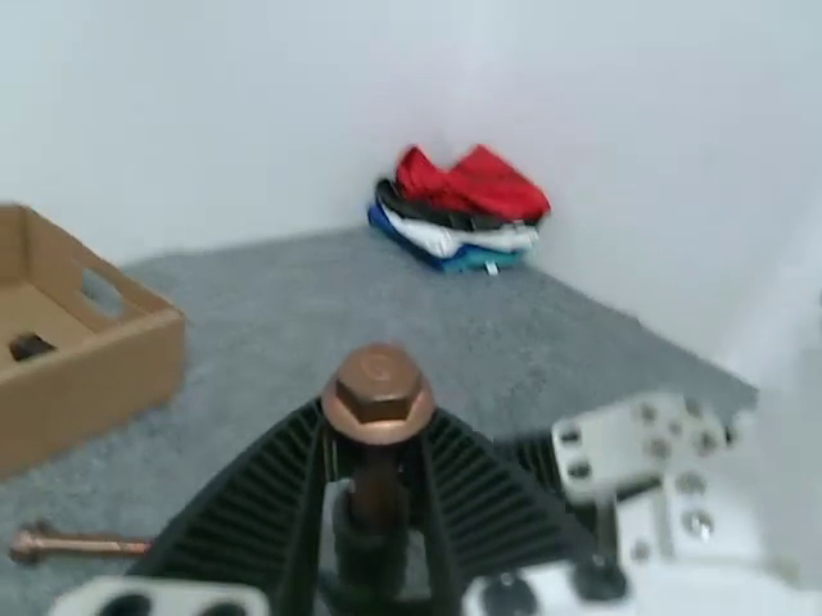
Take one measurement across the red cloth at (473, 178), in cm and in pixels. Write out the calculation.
Real size ≈ 17.9 cm
Endpoints: (399, 166), (539, 190)
Size in the image = √((539 − 399)² + (190 − 166)²) = 142 px
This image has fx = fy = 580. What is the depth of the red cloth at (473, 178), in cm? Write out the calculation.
Depth = focal length × real size / size in the image = 580 × 17.9 / 142 = 73.1 cm
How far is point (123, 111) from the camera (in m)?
0.46
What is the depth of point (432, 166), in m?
0.74
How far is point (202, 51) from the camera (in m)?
0.49
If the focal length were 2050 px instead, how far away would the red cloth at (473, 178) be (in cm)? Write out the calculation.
Depth = focal length × real size / size in the image = 2050 × 17.9 / 142 = 258.4 cm
